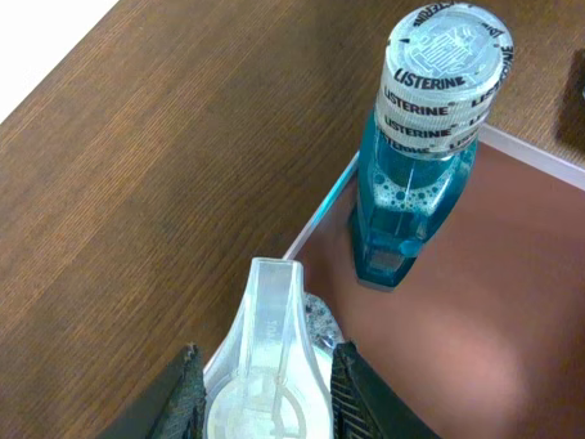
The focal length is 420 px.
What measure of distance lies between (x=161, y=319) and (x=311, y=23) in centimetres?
25.3

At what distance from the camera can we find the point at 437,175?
0.14 m

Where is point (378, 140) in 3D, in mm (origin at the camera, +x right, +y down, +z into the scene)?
(28, -26, 139)

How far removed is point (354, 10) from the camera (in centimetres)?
33.2

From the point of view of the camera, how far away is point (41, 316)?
0.29 m

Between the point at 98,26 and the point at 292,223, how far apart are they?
0.859ft

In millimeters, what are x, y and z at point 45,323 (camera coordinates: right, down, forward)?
(-174, 74, 285)

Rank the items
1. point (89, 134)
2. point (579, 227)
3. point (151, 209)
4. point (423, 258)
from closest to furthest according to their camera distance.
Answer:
1. point (579, 227)
2. point (423, 258)
3. point (151, 209)
4. point (89, 134)

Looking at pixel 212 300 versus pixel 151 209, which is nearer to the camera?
pixel 212 300

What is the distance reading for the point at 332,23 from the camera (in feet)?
1.09

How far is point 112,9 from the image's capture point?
0.37m

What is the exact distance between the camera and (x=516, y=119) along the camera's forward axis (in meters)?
0.29

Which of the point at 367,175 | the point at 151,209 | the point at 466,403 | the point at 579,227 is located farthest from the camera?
the point at 151,209

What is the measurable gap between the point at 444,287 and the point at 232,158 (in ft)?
0.55

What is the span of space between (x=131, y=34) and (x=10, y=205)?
0.18 meters

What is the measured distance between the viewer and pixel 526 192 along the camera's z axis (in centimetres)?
21.0

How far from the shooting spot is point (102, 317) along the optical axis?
0.28 metres

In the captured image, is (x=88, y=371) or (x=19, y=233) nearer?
(x=88, y=371)

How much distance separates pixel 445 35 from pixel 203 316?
0.726ft

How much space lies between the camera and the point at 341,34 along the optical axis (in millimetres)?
327

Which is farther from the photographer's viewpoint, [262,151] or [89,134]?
[89,134]

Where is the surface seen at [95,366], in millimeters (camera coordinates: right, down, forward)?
(-131, 98, 271)

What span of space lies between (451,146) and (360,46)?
0.743 ft
